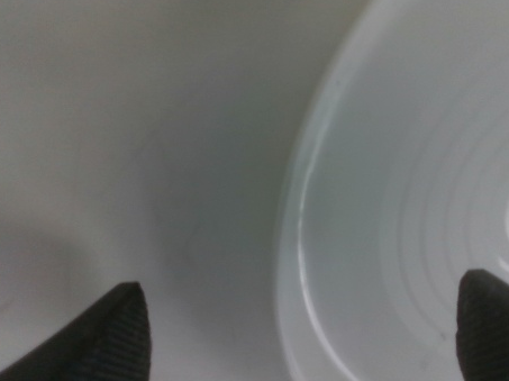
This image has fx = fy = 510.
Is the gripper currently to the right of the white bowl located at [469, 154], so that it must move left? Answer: No.
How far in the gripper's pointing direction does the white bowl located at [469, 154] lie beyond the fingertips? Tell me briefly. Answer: Around 3.9 centimeters to go.
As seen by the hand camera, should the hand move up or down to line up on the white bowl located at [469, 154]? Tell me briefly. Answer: Nudge it up.
